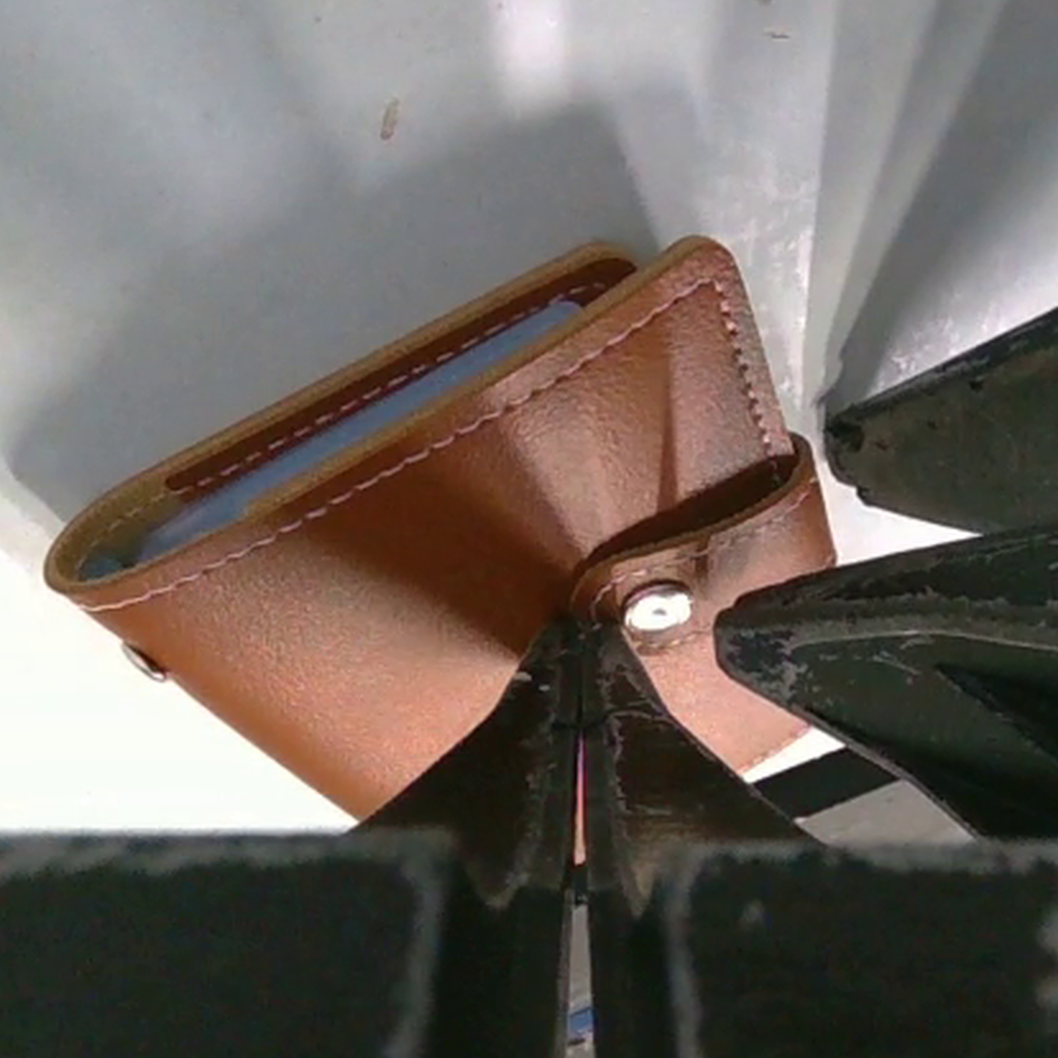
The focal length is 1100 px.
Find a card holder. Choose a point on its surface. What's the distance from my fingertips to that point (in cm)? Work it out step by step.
Where the fingertips would meet: pixel (583, 651), depth ≈ 14.9 cm
Card holder: pixel (453, 548), depth ≈ 12.8 cm
Ahead = object depth - fingertip depth = 12.8 - 14.9 = -2.1 cm
Right of the fingertips ≈ -1.5 cm
Down from the fingertips ≈ -1.5 cm
Straight-line distance = √(ahead² + right² + down²) = √((-2.1)² + (-1.5)² + (-1.5)²) = 3.0 cm
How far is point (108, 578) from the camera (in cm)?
11.4
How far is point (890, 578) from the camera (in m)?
0.116
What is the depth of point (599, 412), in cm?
12.4
